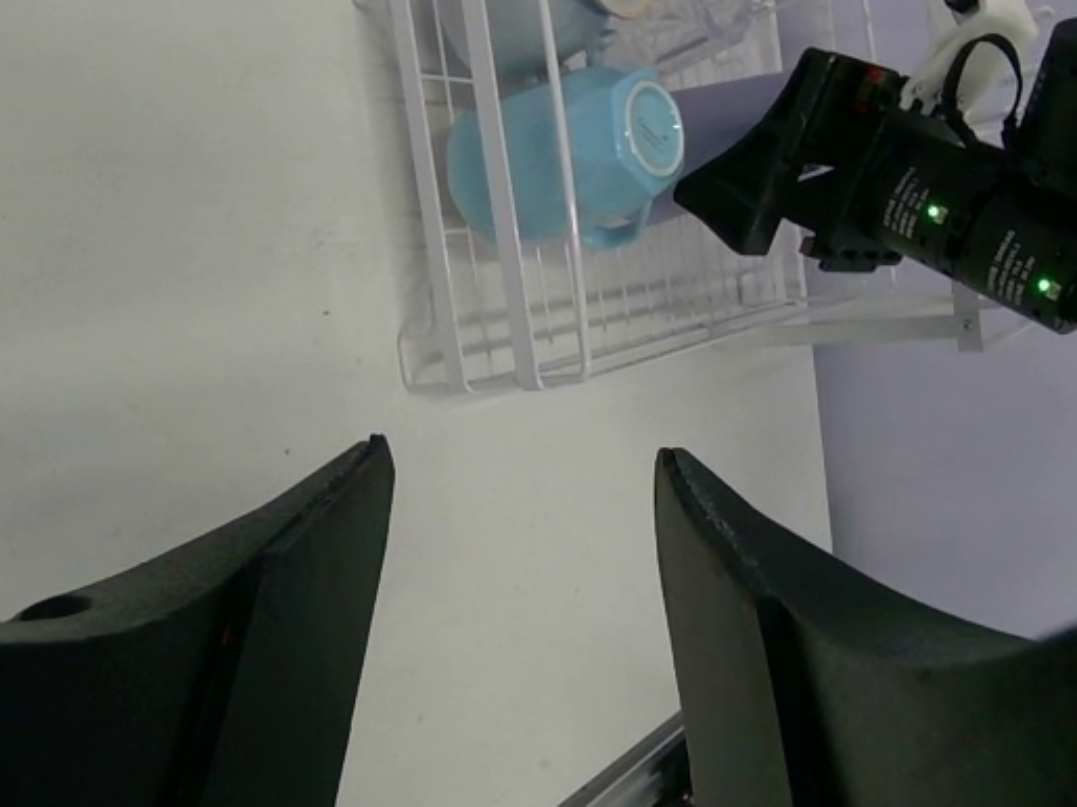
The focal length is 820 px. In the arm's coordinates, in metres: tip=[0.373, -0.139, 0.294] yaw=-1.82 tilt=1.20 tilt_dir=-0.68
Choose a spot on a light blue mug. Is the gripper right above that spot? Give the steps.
Light blue mug: at (628, 145)
Where the gripper would land: (50, 462)
Error right in the image ~ 0.187 m
Error up in the image ~ 0.153 m
Image right, in the arm's axes = (cos(yaw), sin(yaw)) = (cos(-1.82), sin(-1.82)) = (-0.247, -0.969)
Image up, in the arm's axes = (-sin(yaw), cos(yaw)) = (0.969, -0.247)
Move = error right * image right + error up * image up = 0.187 * (-0.247, -0.969) + 0.153 * (0.969, -0.247) = (0.102, -0.219) m
Target = tip + move = (0.373, -0.139) + (0.102, -0.219) = (0.475, -0.358) m
Length of the move = sqrt(0.102**2 + (-0.219)**2) = 0.242 m
Lined up (within 0.02 m)? 0.242 >= 0.02, so no
